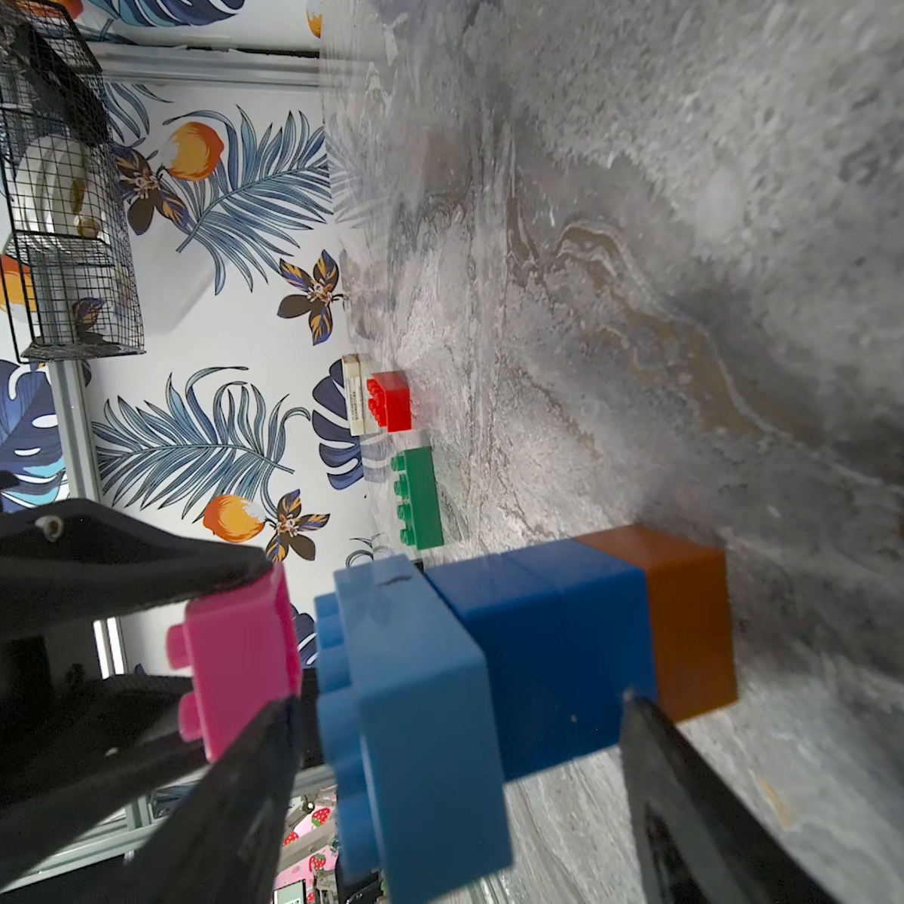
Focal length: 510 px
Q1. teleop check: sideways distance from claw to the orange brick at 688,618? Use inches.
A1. 1.8 inches right

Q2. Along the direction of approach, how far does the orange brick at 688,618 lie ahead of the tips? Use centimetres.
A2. 1.5 centimetres

